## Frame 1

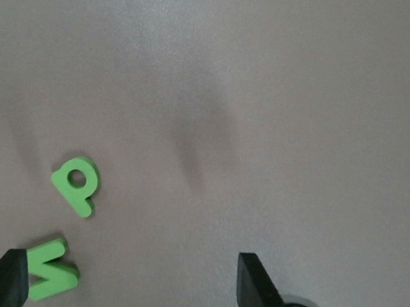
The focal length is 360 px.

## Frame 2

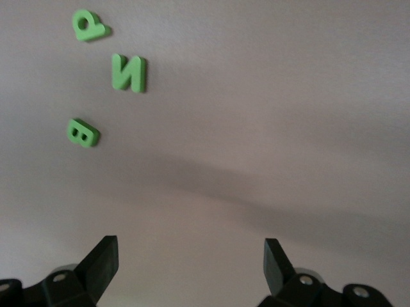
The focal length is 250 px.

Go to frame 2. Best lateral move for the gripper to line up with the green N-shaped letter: left.
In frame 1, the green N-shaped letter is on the left.
